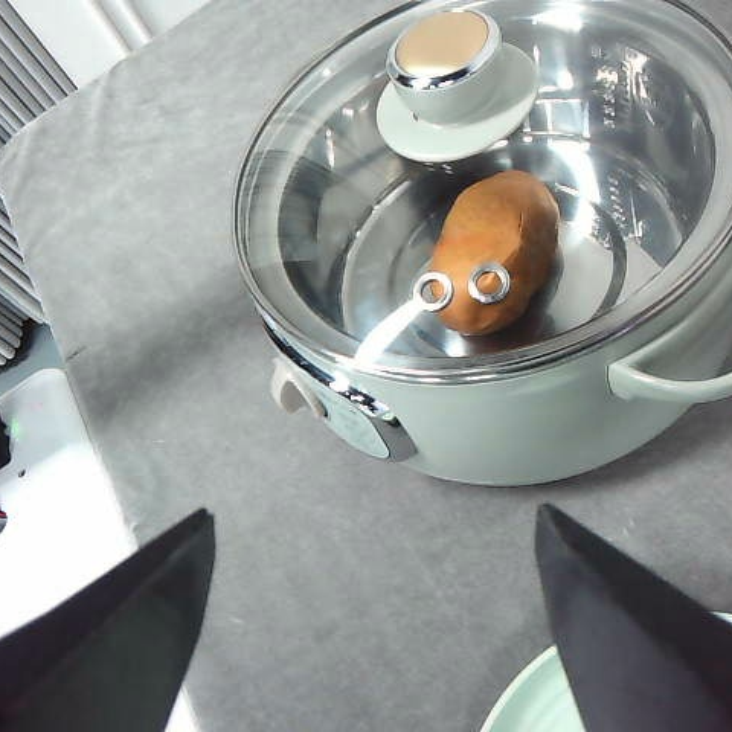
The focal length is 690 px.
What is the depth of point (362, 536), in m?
0.392
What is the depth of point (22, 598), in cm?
44.3
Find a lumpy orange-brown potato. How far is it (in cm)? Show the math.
Pixel: (504, 220)
Edge pixels: (464, 332), (526, 173)
Size in pixels = sqrt((526 - 464)^2 + (332 - 173)^2) = 171 px
True size: about 8.8 cm
Distance from the camera = focal length * true size / size in pixels = 690 * 8.8 / 171 = 35.5 cm
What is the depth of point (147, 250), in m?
0.568
